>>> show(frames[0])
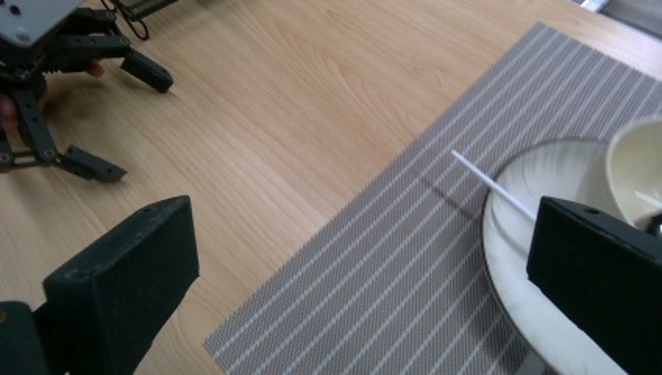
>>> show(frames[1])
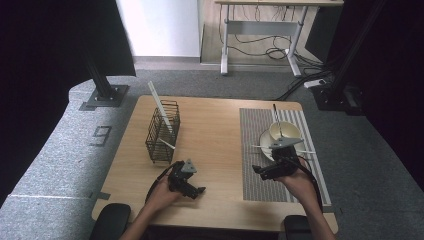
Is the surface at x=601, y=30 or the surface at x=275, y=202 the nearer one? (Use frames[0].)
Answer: The surface at x=275, y=202.
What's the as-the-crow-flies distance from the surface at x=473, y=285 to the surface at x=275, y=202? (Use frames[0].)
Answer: 15.3 centimeters.
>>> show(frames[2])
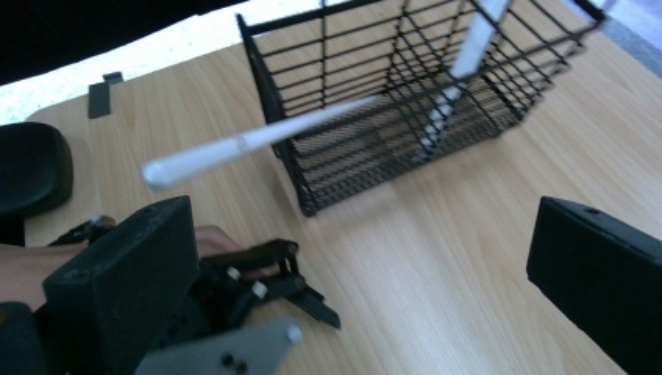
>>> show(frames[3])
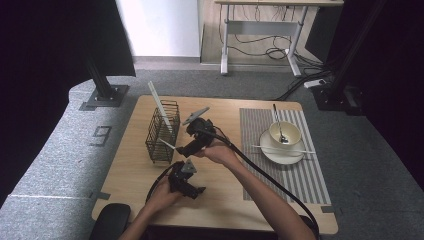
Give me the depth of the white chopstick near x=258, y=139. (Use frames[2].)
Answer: 12.2 centimeters.
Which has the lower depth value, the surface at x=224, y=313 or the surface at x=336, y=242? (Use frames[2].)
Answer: The surface at x=224, y=313.
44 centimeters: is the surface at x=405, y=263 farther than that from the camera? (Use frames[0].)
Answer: No.
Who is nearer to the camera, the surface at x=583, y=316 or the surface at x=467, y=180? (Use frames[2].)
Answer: The surface at x=583, y=316.
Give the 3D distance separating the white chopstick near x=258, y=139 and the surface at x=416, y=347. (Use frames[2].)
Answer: 19.0 centimeters.
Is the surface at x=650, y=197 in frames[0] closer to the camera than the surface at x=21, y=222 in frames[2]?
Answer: Yes.
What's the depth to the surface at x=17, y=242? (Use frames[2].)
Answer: 28.1 centimeters.
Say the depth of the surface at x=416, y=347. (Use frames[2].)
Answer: 23.4 centimeters.
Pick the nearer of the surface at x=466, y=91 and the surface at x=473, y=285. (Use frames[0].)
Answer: The surface at x=473, y=285.
